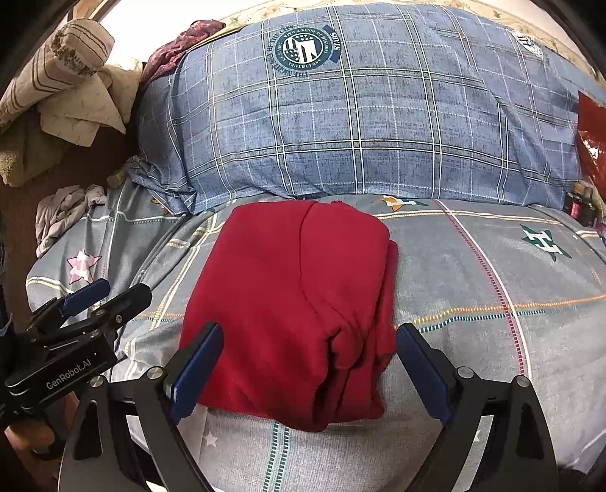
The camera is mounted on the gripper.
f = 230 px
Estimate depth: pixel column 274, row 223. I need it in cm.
26.5 cm
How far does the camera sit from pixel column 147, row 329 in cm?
26.2 cm
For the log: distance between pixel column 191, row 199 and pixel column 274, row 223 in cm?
37.6 cm
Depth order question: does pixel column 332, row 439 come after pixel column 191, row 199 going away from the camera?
nope
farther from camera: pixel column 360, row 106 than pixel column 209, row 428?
yep
